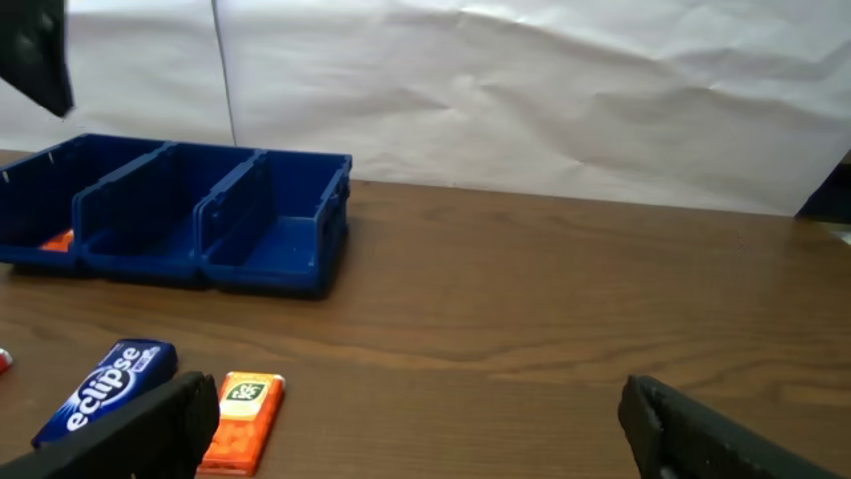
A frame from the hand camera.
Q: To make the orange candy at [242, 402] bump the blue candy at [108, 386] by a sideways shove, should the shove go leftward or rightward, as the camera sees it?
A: leftward
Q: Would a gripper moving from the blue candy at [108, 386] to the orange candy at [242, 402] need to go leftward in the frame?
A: no
